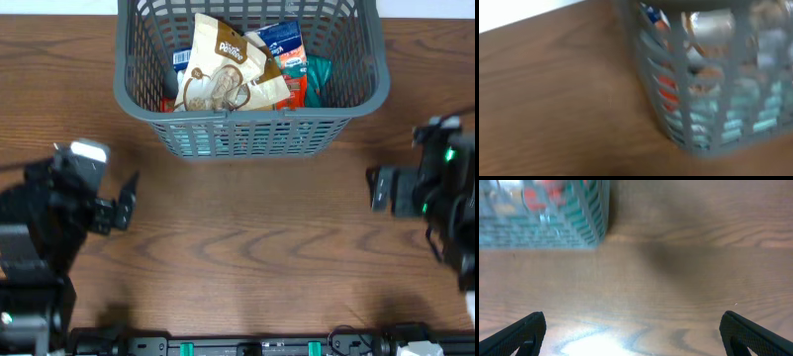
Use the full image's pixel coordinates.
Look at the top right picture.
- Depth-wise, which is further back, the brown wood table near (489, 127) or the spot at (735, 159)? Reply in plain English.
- Seen from the camera, of the brown wood table near (489, 127) and the spot at (735, 159) the further one is the brown wood table near (489, 127).
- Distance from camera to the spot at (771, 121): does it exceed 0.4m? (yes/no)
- no
